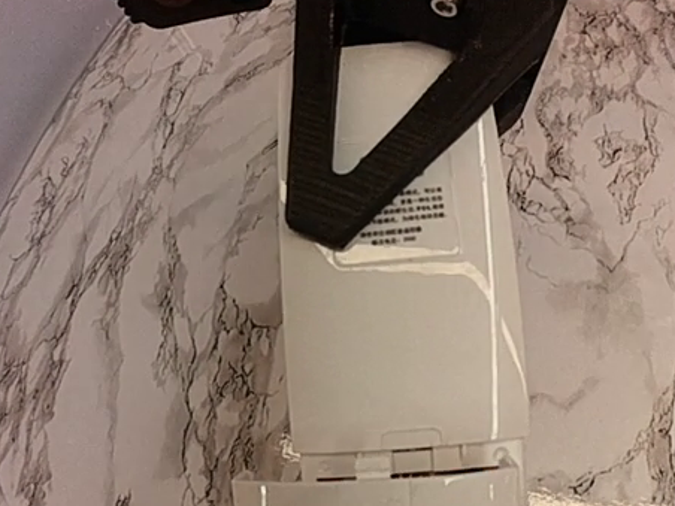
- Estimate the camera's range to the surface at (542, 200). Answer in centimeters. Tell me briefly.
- The depth of the surface at (542, 200) is 27.8cm.
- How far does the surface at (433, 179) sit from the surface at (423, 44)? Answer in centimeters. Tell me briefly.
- The surface at (423, 44) and the surface at (433, 179) sit about 3.6cm from each other.
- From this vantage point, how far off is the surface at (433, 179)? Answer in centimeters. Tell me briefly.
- The range from the camera to the surface at (433, 179) is 11.4cm.
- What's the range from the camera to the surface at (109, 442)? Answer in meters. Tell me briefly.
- From the lens, the surface at (109, 442) is about 0.297m away.
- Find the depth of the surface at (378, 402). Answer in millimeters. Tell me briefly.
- The surface at (378, 402) sits 105mm from the camera.
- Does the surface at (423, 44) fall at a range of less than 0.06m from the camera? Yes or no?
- no
